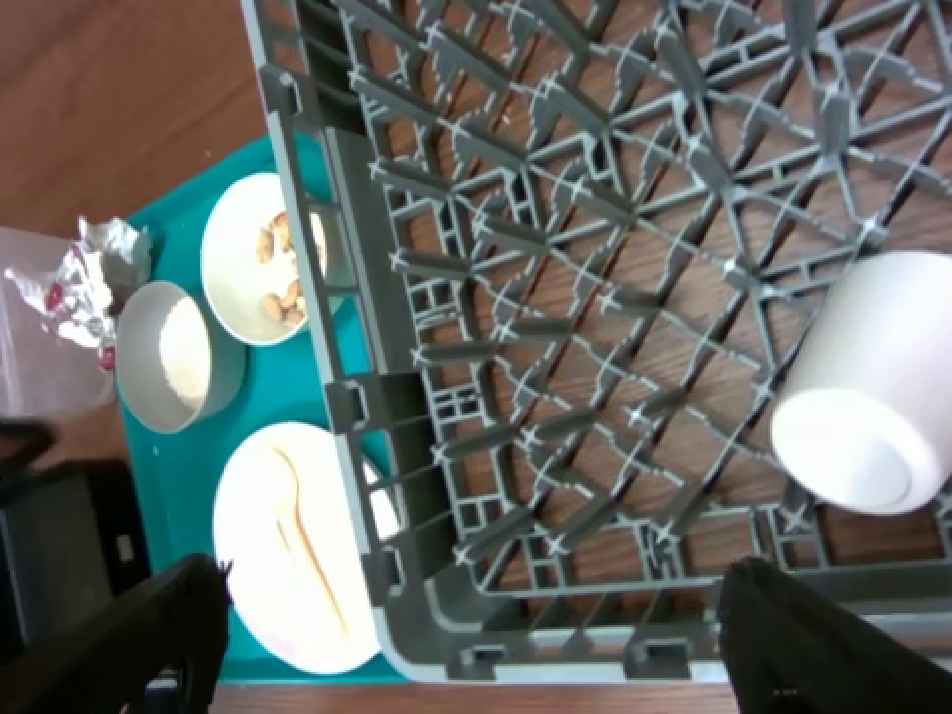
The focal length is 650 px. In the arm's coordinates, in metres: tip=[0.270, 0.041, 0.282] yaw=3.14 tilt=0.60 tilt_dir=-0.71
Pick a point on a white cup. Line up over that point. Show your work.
White cup: at (911, 359)
Going straight down, the gripper lands at: (719, 397)
Offset right in the picture ~ 0.075 m
Offset up in the picture ~ 0.027 m
Picture right, in the arm's axes = (cos(yaw), sin(yaw)) = (cos(3.14), sin(3.14)) = (-1.000, 0.002)
Picture up, in the arm's axes = (-sin(yaw), cos(yaw)) = (-0.002, -1.000)
Move = offset right * picture right + offset up * picture up = 0.075 * (-1.000, 0.002) + 0.027 * (-0.002, -1.000) = (-0.075, -0.027) m
Target = tip + move = (0.270, 0.041) + (-0.075, -0.027) = (0.195, 0.014) m
Length of the move = sqrt((-0.075)**2 + (-0.027)**2) = 0.080 m
Already lined up (within 0.02 m)? 0.080 >= 0.02, so no
